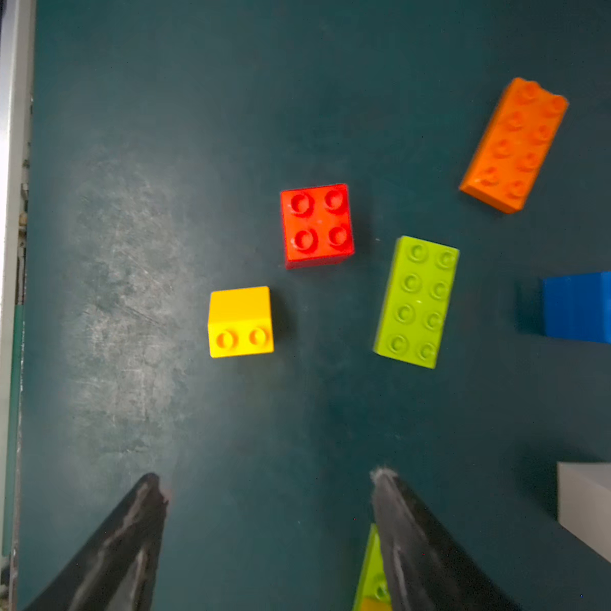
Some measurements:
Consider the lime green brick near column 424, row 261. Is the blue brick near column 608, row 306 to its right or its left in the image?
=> right
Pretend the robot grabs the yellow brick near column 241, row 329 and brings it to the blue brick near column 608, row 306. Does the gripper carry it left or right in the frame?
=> right
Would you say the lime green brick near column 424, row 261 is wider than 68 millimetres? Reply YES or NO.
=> NO
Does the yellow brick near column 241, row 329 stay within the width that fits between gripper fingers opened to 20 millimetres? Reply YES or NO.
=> NO
